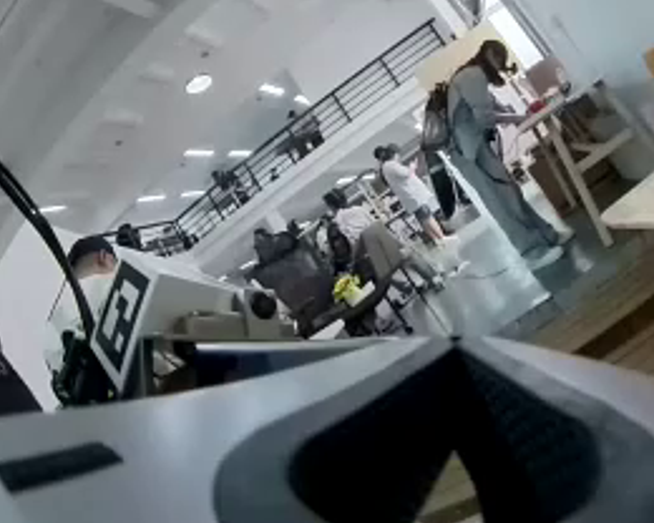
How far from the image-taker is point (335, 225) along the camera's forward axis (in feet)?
9.825

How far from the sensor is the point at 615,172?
7.138 ft

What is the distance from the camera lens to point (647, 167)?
1.636m

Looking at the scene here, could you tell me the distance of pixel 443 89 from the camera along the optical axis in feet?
6.365

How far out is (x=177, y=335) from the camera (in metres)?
0.208

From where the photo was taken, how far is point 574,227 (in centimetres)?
211.7

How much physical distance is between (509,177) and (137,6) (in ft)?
7.482

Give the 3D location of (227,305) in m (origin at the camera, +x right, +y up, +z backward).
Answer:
(-0.061, -0.028, -0.250)

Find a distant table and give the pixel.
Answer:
[559,119]

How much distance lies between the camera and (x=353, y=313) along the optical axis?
2.376m

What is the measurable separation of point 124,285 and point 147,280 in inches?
0.85

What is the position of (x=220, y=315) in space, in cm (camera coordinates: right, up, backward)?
(-6.2, -3.2, -23.4)

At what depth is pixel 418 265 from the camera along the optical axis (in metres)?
3.263

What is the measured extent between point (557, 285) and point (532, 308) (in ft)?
0.596

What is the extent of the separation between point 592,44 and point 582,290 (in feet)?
4.771
